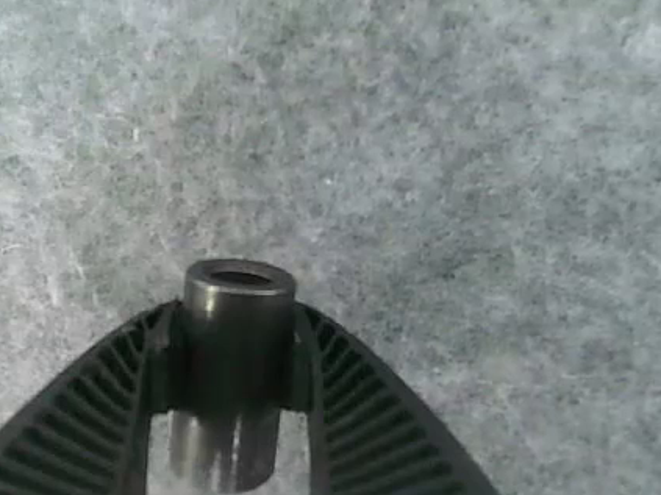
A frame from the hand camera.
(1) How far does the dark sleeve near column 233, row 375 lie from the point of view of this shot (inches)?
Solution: It's about 4.5 in away.
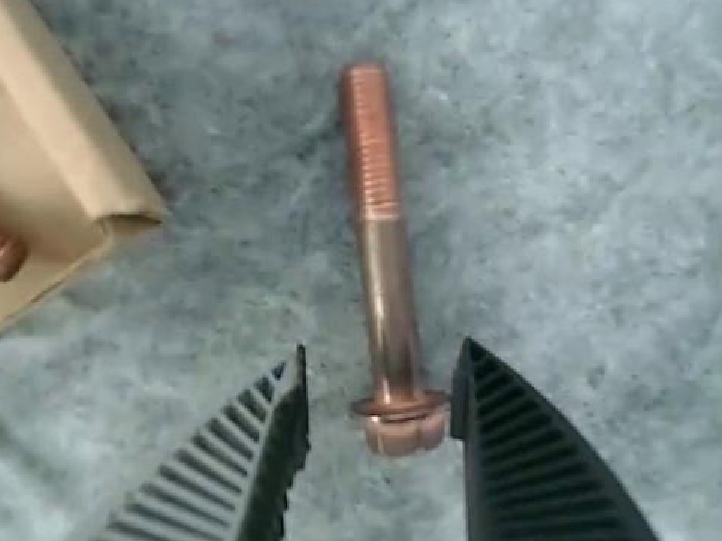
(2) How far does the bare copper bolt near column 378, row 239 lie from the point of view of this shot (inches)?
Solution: It's about 5.1 in away.
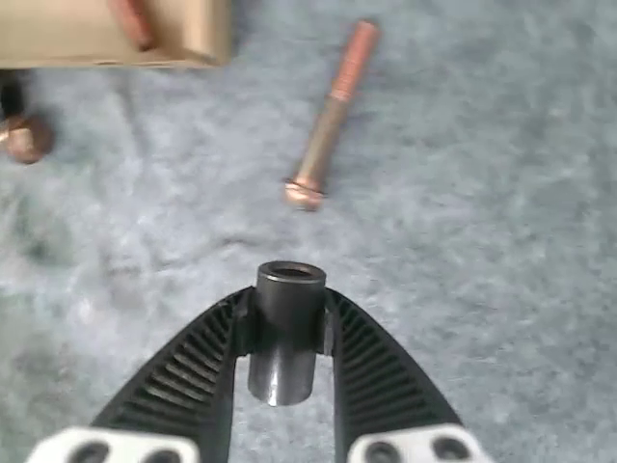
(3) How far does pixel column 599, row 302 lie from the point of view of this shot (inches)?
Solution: It's about 7.2 in away.
